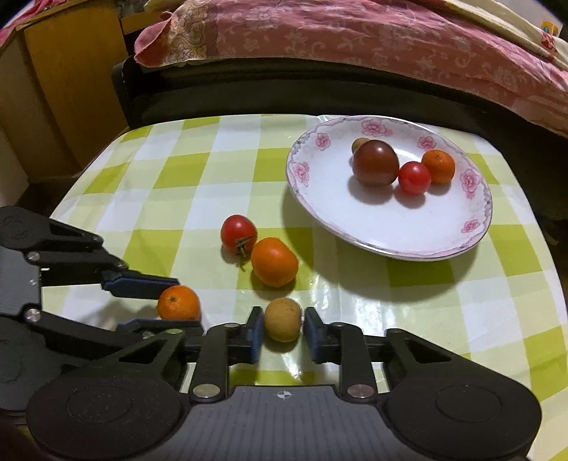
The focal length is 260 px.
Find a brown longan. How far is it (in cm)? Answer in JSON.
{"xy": [283, 323], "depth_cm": 13.6}
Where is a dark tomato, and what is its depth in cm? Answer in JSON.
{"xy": [375, 167], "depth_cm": 19.7}
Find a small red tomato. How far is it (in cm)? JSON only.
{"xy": [414, 177], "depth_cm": 19.5}
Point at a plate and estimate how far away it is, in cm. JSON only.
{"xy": [390, 218], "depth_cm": 20.2}
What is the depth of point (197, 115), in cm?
33.1
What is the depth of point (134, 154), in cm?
29.2
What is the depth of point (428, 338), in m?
0.150
